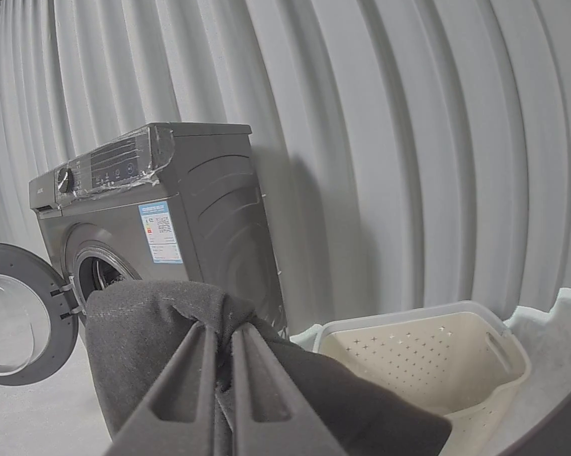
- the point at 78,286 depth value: 58.5cm
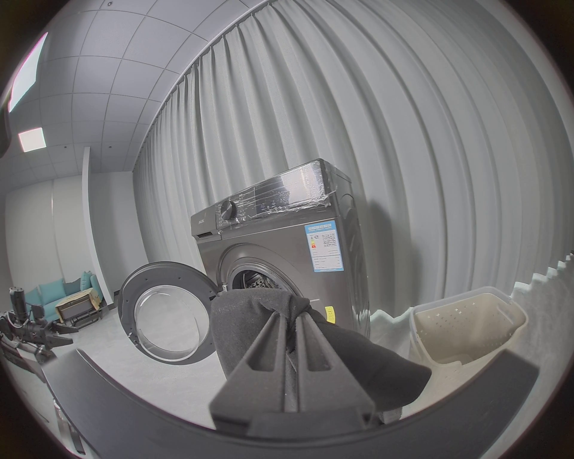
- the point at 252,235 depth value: 41.9cm
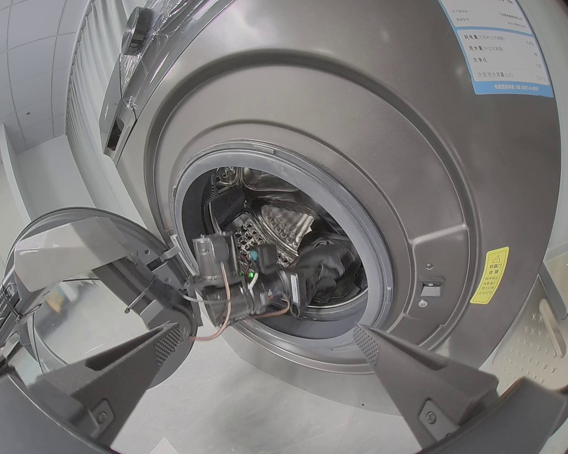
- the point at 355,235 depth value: 14.4cm
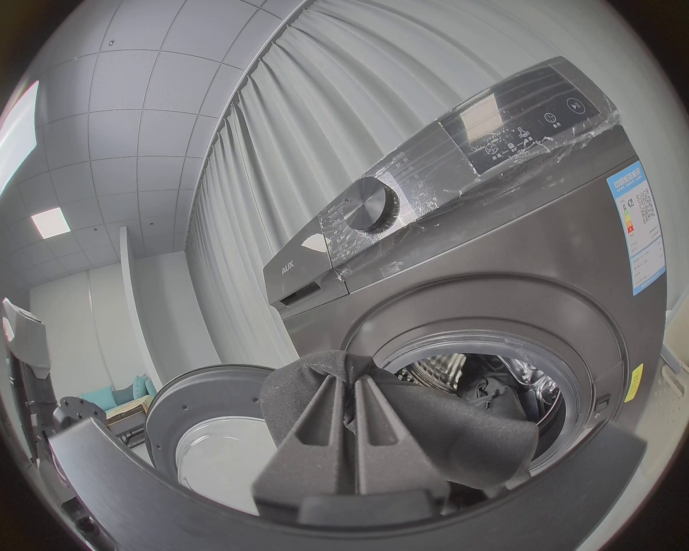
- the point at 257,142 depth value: 112.5cm
